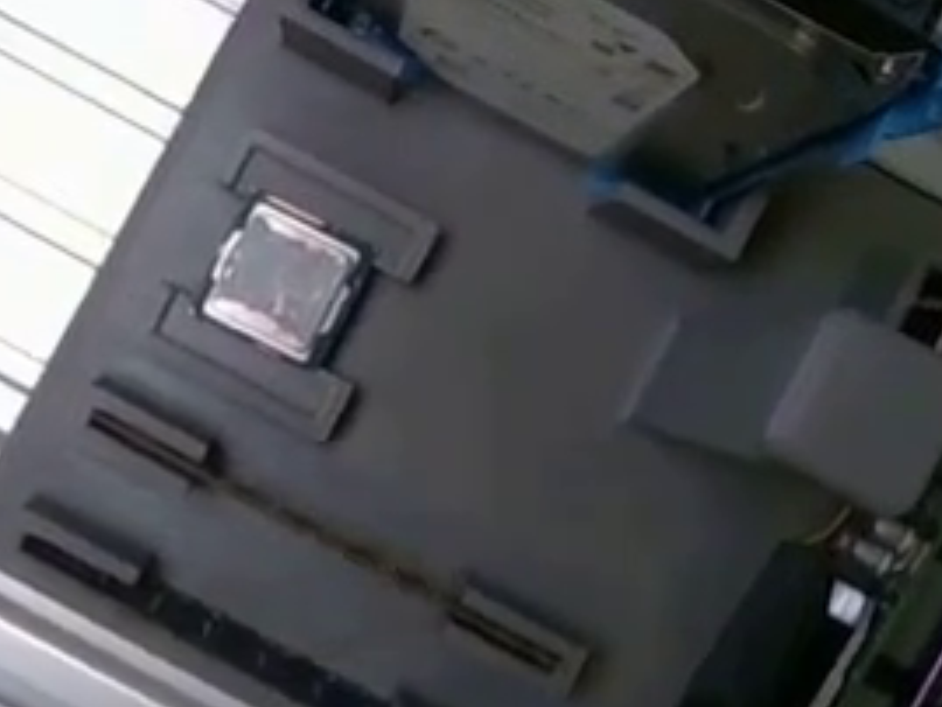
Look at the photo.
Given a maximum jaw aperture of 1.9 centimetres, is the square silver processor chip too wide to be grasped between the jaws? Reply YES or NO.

YES.

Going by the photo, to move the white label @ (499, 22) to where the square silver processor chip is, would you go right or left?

left

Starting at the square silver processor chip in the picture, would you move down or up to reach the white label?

up

